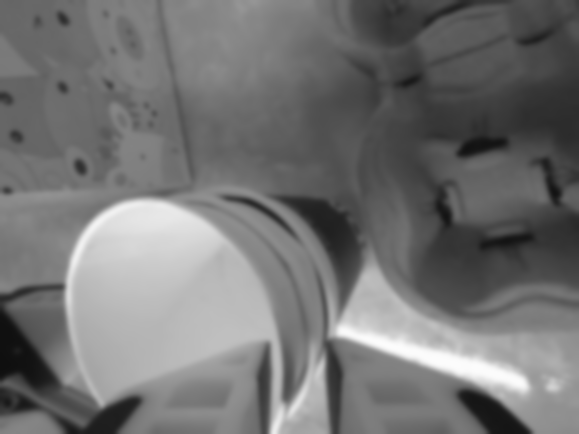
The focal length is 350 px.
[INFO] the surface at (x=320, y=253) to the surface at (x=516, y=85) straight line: 0.098 m
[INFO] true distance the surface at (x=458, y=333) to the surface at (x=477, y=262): 0.067 m
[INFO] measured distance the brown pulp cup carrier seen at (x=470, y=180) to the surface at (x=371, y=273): 0.084 m
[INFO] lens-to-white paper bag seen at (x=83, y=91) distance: 0.196 m
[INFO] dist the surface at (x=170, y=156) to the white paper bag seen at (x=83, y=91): 0.070 m
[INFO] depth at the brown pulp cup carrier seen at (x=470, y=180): 0.170 m
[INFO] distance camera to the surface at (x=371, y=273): 0.224 m
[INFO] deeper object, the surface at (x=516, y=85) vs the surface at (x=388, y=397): the surface at (x=516, y=85)
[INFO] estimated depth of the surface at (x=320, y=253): 0.125 m
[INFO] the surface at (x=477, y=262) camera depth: 0.162 m
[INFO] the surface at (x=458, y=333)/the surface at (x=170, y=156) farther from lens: the surface at (x=170, y=156)
